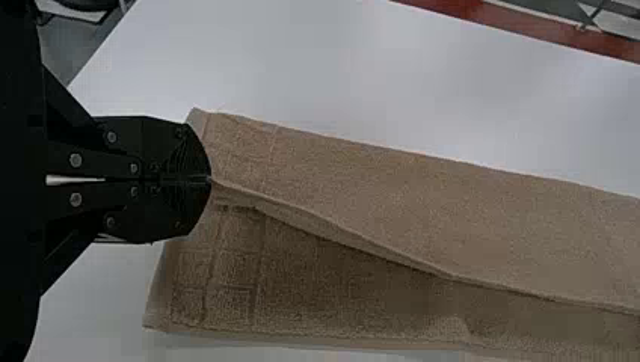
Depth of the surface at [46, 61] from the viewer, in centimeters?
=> 139.0
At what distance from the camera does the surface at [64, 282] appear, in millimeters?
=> 208
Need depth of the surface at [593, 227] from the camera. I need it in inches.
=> 13.3
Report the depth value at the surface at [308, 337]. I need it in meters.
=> 0.220
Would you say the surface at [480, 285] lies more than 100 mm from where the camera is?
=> Yes.
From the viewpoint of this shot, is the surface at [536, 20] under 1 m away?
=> No.
